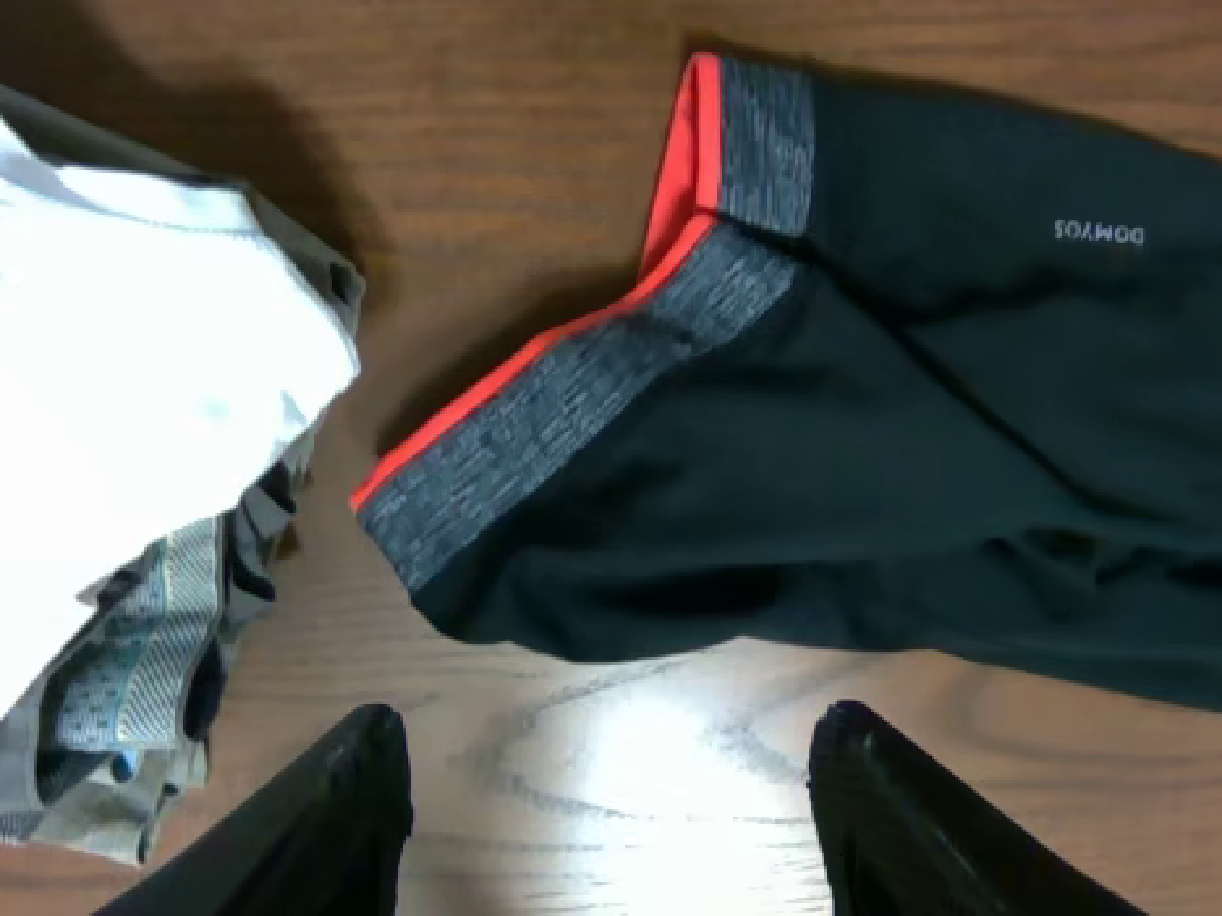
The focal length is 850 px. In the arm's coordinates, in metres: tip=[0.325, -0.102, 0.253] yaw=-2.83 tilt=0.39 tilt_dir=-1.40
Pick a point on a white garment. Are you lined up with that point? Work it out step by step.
White garment: at (64, 354)
Spot straight below the gripper: (576, 496)
Error right in the picture ≈ -0.148 m
Error up in the picture ≈ 0.048 m
Picture right, in the arm's axes = (cos(yaw), sin(yaw)) = (cos(-2.83), sin(-2.83)) = (-0.952, -0.307)
Picture up, in the arm's axes = (-sin(yaw), cos(yaw)) = (0.307, -0.952)
Move = error right × picture right + error up × picture up = -0.148 × (-0.952, -0.307) + 0.048 × (0.307, -0.952) = (0.156, 0.000) m
New position = tip + move = (0.325, -0.102) + (0.156, 0.000) = (0.481, -0.102) m
Length of the move = √(0.156² + 0.000²) = 0.156 m
Lined up (within 0.02 m)? 0.156 ≥ 0.02, so no
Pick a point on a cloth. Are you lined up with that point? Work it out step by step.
Cloth: at (993, 406)
Spot straight below the gripper: (576, 496)
Error right in the picture ≈ 0.164 m
Error up in the picture ≈ 0.032 m
Picture right, in the arm's axes = (cos(yaw), sin(yaw)) = (cos(-2.83), sin(-2.83)) = (-0.952, -0.307)
Picture up, in the arm's axes = (-sin(yaw), cos(yaw)) = (0.307, -0.952)
Move = error right × picture right + error up × picture up = 0.164 × (-0.952, -0.307) + 0.032 × (0.307, -0.952) = (-0.146, -0.081) m
New position = tip + move = (0.325, -0.102) + (-0.146, -0.081) = (0.179, -0.183) m
Length of the move = √((-0.146)² + (-0.081)²) = 0.167 m
Lined up (within 0.02 m)? 0.167 ≥ 0.02, so no
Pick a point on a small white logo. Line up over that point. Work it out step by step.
Small white logo: at (1074, 231)
Spot straight below the gripper: (576, 496)
Error right in the picture ≈ 0.209 m
Error up in the picture ≈ 0.106 m
Picture right, in the arm's axes = (cos(yaw), sin(yaw)) = (cos(-2.83), sin(-2.83)) = (-0.952, -0.307)
Picture up, in the arm's axes = (-sin(yaw), cos(yaw)) = (0.307, -0.952)
Move = error right × picture right + error up × picture up = 0.209 × (-0.952, -0.307) + 0.106 × (0.307, -0.952) = (-0.166, -0.165) m
New position = tip + move = (0.325, -0.102) + (-0.166, -0.165) = (0.159, -0.267) m
Length of the move = √((-0.166)² + (-0.165)²) = 0.234 m
Lined up before moving (within 0.02 m)? 0.234 ≥ 0.02, so no
